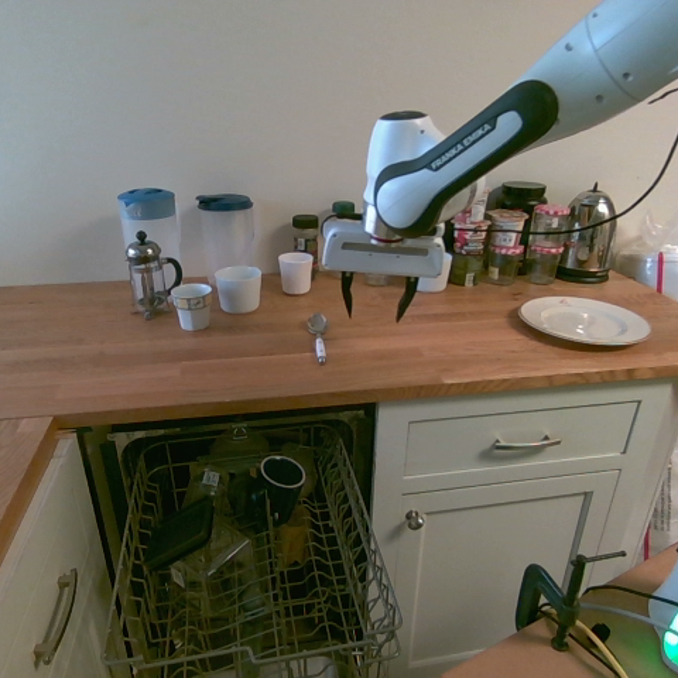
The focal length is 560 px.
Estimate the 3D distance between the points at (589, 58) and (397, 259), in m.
0.408
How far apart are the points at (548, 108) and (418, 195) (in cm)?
17.0
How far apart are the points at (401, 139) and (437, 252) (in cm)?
19.5
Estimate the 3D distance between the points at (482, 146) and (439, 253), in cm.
27.5
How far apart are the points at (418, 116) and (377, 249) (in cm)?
21.3
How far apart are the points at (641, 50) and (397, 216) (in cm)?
30.0
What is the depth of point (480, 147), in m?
0.639
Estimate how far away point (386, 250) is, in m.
0.916
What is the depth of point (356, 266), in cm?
93.4
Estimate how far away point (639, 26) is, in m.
0.531
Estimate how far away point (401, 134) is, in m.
0.783
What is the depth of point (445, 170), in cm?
67.2
